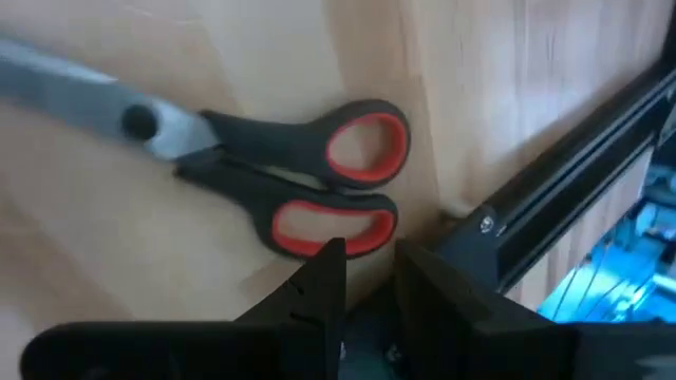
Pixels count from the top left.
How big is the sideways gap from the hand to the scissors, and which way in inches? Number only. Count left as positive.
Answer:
+2.0
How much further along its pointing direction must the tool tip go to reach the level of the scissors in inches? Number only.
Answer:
1.0
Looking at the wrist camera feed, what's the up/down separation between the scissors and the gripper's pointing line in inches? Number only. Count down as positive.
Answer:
-1.1
